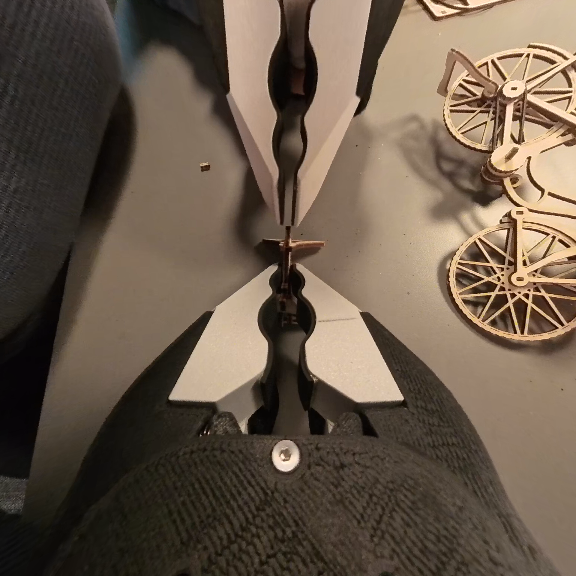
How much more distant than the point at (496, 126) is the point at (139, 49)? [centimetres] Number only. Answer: 8.4
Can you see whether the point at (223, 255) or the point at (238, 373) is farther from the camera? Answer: point at (223, 255)
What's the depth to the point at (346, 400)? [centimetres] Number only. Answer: 6.5
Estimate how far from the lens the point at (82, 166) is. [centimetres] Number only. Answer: 15.2
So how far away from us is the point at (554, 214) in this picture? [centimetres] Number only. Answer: 13.3
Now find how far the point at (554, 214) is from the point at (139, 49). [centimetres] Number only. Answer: 35.0
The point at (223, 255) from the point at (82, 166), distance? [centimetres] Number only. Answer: 10.2
